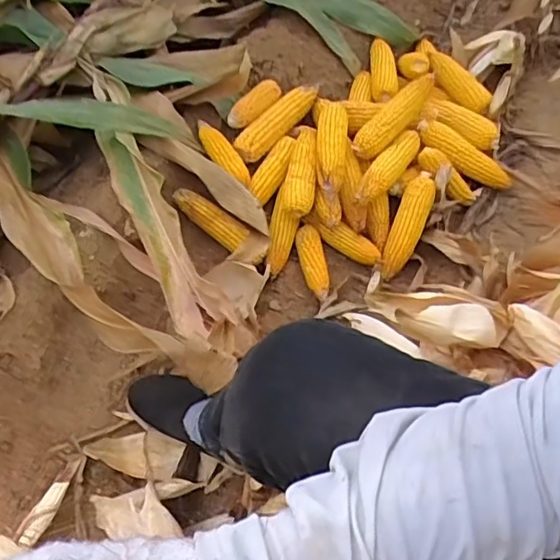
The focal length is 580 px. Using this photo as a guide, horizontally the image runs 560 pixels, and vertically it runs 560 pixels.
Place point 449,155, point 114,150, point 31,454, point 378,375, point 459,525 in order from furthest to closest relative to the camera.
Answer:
point 449,155, point 114,150, point 31,454, point 378,375, point 459,525

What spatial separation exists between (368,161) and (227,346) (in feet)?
1.561

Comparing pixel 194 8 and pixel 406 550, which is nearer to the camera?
pixel 406 550

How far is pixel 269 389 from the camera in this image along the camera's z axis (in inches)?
16.22

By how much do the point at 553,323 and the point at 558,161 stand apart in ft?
2.130

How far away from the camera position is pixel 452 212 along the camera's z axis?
1099 mm

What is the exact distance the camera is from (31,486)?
2.766ft

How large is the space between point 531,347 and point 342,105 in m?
0.618

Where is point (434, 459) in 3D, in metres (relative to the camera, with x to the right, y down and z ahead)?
(0.091, 0.105, 0.337)

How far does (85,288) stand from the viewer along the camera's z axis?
0.842 m

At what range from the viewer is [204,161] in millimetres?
1011

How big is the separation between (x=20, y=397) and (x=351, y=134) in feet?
2.457

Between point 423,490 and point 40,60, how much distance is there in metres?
0.984

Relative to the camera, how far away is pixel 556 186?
3.782 ft

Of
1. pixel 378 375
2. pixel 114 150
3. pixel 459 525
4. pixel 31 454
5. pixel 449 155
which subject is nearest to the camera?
pixel 459 525

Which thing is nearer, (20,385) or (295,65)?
(20,385)

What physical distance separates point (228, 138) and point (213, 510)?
65.9 centimetres

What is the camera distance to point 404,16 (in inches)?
50.84

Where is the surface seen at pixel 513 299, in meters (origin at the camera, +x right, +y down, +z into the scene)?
(0.324, 0.027, 0.802)

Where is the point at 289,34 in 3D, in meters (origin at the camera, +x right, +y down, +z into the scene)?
(0.019, -0.498, 1.184)

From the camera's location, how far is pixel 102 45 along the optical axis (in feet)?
3.476

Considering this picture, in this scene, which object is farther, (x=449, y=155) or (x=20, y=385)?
(x=449, y=155)

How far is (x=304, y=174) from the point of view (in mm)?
1031
